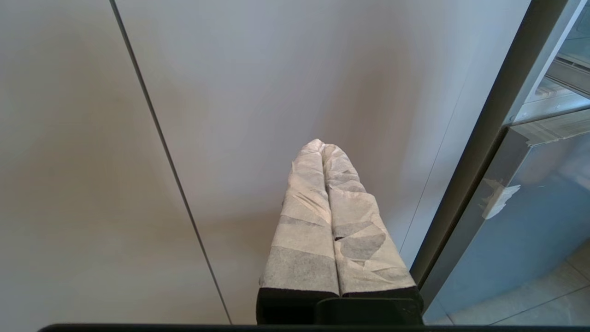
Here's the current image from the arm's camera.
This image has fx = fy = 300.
The camera depth at the point at (105, 54) is 27.3 cm.
Of the point at (474, 165) and the point at (146, 103), the one with the larger depth is the point at (474, 165).
Between the point at (569, 120) and the point at (227, 212), the greater distance from the camera belongs to the point at (569, 120).
Measured point to point, the point at (146, 103) and the point at (125, 230) are 20.1 cm apart.
The estimated depth of the point at (16, 138) from the camera is 29.3 cm.
In this image, the depth of the point at (125, 230) is roughly 41.6 cm.
